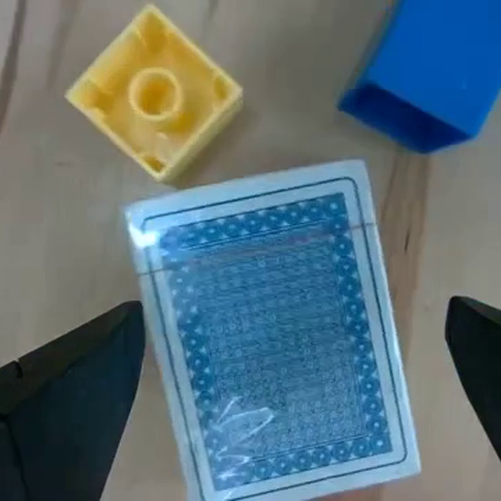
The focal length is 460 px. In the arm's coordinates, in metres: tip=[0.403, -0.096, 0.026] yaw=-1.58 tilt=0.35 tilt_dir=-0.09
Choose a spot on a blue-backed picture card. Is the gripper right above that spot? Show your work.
Blue-backed picture card: pixel (266, 327)
Going straight down, the gripper lands at: (304, 319)
Error right in the picture ≈ -0.010 m
Error up in the picture ≈ -0.002 m
Picture right, in the arm's axes = (cos(yaw), sin(yaw)) = (cos(-1.58), sin(-1.58)) = (-0.009, -1.000)
Picture up, in the arm's axes = (-sin(yaw), cos(yaw)) = (1.000, -0.009)
Move = error right * picture right + error up * picture up = -0.010 * (-0.009, -1.000) + (-0.002) * (1.000, -0.009) = (-0.002, 0.010) m
Target = tip + move = (0.403, -0.096) + (-0.002, 0.010) = (0.401, -0.086) m
Length of the move = sqrt((-0.002)^2 + 0.010^2) = 0.010 m
Lined up (within 0.02 m)? 0.010 < 0.02, so yes
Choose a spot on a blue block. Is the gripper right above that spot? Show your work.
Blue block: pixel (448, 70)
Going straight down, the gripper lands at: (304, 319)
Error right in the picture ≈ 0.034 m
Error up in the picture ≈ 0.061 m
Picture right, in the arm's axes = (cos(yaw), sin(yaw)) = (cos(-1.58), sin(-1.58)) = (-0.009, -1.000)
Picture up, in the arm's axes = (-sin(yaw), cos(yaw)) = (1.000, -0.009)
Move = error right * picture right + error up * picture up = 0.034 * (-0.009, -1.000) + 0.061 * (1.000, -0.009) = (0.061, -0.035) m
Target = tip + move = (0.403, -0.096) + (0.061, -0.035) = (0.464, -0.131) m
Length of the move = sqrt(0.061^2 + (-0.035)^2) = 0.070 m
Lined up (within 0.02 m)? 0.070 >= 0.02, so no
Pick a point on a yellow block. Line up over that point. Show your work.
Yellow block: pixel (155, 91)
Going straight down, the gripper lands at: (304, 319)
Error right in the picture ≈ -0.039 m
Error up in the picture ≈ 0.058 m
Picture right, in the arm's axes = (cos(yaw), sin(yaw)) = (cos(-1.58), sin(-1.58)) = (-0.009, -1.000)
Picture up, in the arm's axes = (-sin(yaw), cos(yaw)) = (1.000, -0.009)
Move = error right * picture right + error up * picture up = -0.039 * (-0.009, -1.000) + 0.058 * (1.000, -0.009) = (0.058, 0.038) m
Target = tip + move = (0.403, -0.096) + (0.058, 0.038) = (0.461, -0.058) m
Length of the move = sqrt(0.058^2 + 0.038^2) = 0.069 m
Already lined up (within 0.02 m)? 0.069 >= 0.02, so no
